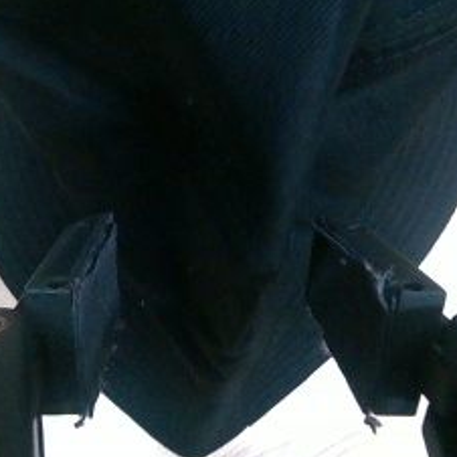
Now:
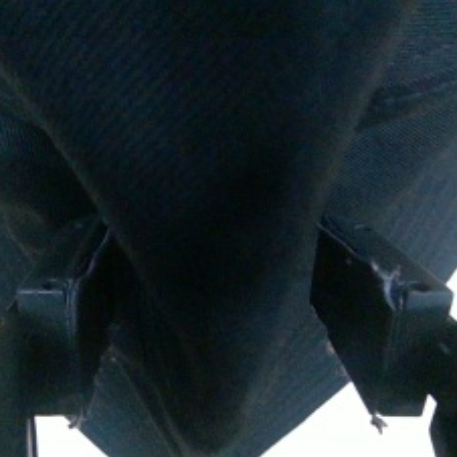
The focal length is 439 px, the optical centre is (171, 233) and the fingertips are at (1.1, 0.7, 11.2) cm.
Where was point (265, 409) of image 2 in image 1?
[255, 381]
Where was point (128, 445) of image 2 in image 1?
[148, 409]
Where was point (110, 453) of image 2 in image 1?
[133, 416]
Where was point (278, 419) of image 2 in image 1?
[267, 389]
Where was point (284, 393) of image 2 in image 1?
[272, 365]
